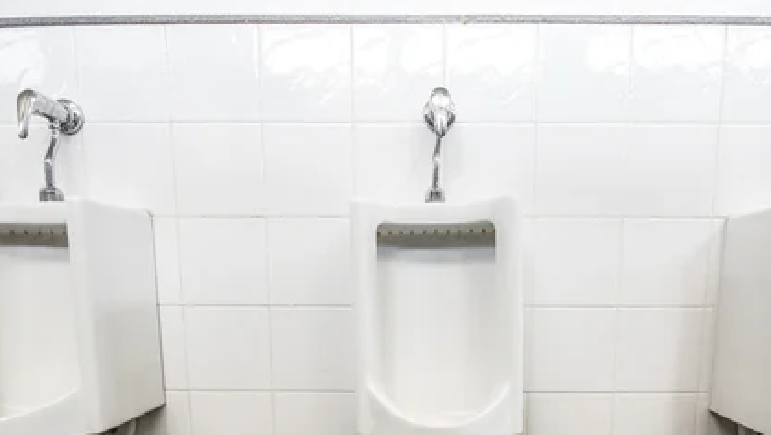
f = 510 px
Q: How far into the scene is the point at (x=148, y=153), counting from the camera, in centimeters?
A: 114.5 cm.
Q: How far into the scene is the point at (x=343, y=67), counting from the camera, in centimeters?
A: 113.0 cm.
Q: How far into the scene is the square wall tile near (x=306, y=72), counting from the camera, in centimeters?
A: 113.2 cm.
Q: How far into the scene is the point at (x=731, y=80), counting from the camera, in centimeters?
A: 113.6 cm.
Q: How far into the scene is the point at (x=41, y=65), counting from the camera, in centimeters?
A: 113.7 cm.
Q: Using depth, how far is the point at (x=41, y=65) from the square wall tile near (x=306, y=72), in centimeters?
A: Estimated: 59.2 cm.
